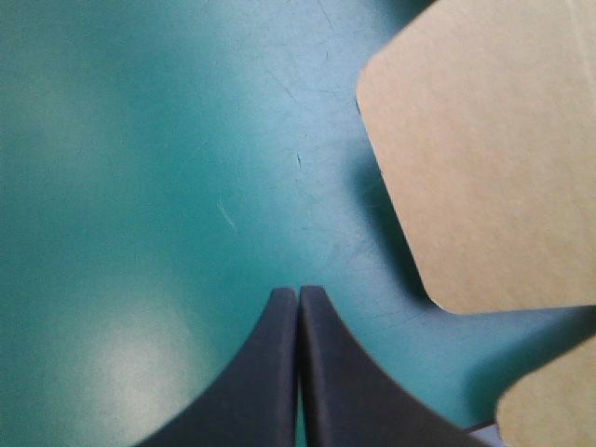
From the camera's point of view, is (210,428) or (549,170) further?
(549,170)

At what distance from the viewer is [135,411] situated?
256mm

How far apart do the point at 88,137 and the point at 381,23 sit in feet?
0.64

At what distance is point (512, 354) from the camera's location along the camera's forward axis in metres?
0.25

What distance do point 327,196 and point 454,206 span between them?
0.10 m

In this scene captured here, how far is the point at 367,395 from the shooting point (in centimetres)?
7.0

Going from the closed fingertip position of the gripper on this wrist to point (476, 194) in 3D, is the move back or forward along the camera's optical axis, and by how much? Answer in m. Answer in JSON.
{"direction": "forward", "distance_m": 0.049}

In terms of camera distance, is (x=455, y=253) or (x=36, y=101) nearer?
(x=455, y=253)

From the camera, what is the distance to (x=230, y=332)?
0.26 meters

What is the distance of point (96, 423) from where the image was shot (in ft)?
0.84

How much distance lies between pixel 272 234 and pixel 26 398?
0.542 feet

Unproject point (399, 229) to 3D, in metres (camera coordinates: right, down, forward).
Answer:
(0.060, 0.017, 0.266)

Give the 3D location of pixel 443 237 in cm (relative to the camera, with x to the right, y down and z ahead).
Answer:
(6.1, 1.5, 19.0)

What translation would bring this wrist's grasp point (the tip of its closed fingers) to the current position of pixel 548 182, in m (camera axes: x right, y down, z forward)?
(0.078, -0.037, 0.026)

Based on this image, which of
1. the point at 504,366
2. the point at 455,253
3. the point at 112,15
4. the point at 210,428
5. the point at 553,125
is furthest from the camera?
the point at 112,15

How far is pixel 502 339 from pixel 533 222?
121 mm

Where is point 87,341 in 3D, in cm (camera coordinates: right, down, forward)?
(-11.8, 8.0, 26.5)

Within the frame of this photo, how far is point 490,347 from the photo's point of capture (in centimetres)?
24.9

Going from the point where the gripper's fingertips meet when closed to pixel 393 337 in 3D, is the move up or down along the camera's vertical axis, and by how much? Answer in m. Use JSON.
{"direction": "down", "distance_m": 0.044}

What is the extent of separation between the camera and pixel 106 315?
0.27 metres

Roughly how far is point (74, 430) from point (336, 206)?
192mm

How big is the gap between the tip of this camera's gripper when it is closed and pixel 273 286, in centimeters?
14.5

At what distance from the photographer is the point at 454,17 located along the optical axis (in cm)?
15.1

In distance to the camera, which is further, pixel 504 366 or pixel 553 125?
pixel 504 366

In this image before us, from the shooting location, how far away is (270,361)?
3.21 inches

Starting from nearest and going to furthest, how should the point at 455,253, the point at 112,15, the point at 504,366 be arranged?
the point at 455,253 < the point at 504,366 < the point at 112,15
